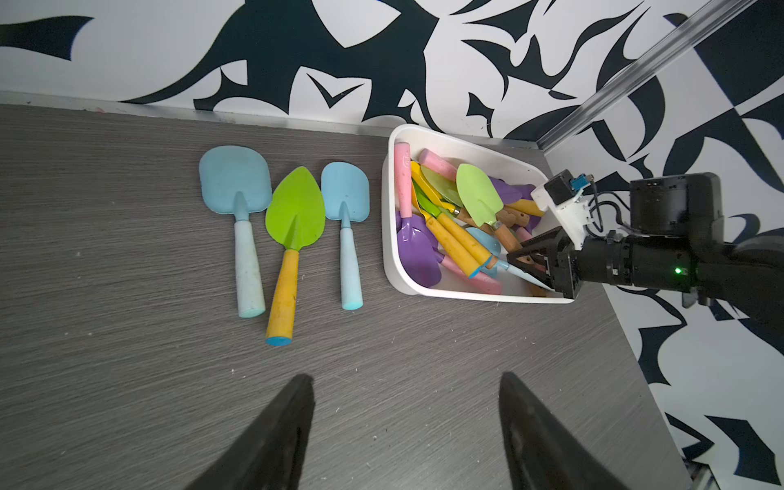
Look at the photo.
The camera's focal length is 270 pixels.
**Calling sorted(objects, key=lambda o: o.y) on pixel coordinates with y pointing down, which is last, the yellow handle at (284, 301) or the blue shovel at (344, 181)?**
the yellow handle

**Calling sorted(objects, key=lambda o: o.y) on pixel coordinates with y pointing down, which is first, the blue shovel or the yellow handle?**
the blue shovel

